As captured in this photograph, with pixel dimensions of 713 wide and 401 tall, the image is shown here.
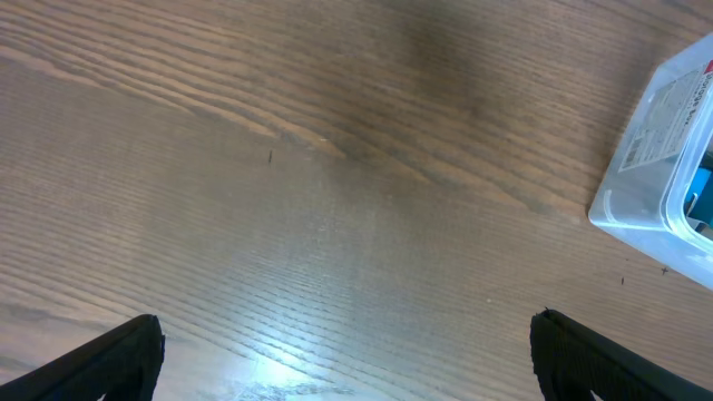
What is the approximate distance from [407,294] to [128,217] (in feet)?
0.790

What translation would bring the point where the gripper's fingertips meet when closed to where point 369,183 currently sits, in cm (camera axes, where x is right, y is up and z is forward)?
(1.0, 4.9, 21.2)

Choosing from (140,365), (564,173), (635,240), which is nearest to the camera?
(140,365)

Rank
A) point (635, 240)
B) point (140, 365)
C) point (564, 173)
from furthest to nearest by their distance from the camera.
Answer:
point (564, 173) → point (635, 240) → point (140, 365)

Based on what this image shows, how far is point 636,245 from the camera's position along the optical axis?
29.9cm

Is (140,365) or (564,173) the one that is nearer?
(140,365)

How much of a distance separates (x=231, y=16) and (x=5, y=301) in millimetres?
301

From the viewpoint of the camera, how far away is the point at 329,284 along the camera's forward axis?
0.300 m

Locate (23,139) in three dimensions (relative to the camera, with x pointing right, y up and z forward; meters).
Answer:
(-0.283, 0.052, 0.302)

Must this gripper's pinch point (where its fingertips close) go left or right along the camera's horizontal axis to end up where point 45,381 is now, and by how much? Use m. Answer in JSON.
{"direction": "left", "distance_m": 0.053}

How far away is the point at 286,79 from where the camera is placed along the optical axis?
1.024 ft

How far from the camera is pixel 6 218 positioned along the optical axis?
0.972ft

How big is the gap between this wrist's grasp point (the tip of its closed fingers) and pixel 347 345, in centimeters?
21.8

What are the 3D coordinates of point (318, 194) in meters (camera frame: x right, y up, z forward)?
(-0.034, 0.006, 0.305)

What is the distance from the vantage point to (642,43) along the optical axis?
1.060ft

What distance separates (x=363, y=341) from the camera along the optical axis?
29.7 cm

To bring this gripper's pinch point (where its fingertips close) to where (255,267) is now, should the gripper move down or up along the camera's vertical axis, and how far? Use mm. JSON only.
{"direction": "down", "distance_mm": 21}

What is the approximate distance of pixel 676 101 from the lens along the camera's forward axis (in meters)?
0.257

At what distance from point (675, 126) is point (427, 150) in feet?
0.563

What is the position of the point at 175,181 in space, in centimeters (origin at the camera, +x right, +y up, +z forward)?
(-15.4, 1.7, 30.3)

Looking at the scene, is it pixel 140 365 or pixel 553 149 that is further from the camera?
pixel 553 149

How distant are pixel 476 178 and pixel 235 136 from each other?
208 mm

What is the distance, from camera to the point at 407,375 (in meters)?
0.296

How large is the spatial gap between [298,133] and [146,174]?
13.2cm

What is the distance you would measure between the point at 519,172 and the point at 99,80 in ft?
1.214

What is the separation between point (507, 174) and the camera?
0.311 meters

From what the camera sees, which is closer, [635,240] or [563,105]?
[635,240]
